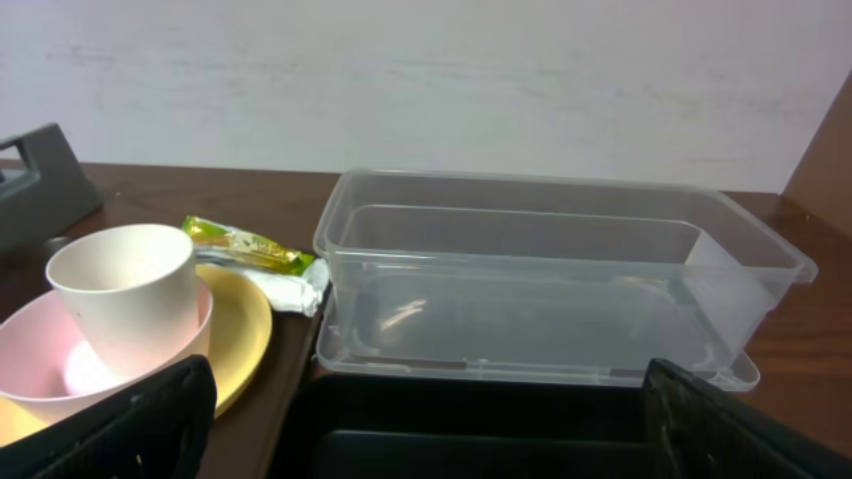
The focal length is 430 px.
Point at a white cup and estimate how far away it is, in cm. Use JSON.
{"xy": [137, 298], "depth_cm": 23.7}
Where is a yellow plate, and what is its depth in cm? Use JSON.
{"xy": [241, 333], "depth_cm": 31.2}
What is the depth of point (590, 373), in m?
0.301
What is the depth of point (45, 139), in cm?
43.0
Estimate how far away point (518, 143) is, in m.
0.588
